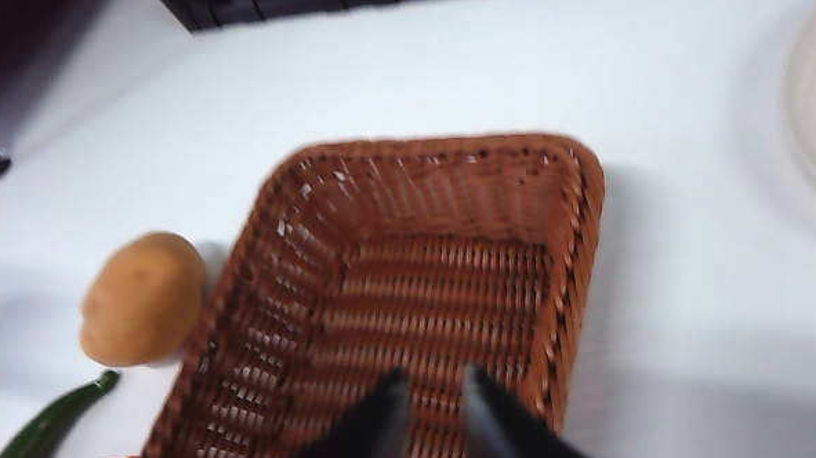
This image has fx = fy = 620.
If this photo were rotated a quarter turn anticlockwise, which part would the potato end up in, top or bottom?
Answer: Bottom
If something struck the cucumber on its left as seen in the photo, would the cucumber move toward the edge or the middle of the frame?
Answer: The middle
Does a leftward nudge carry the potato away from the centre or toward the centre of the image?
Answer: Away from the centre
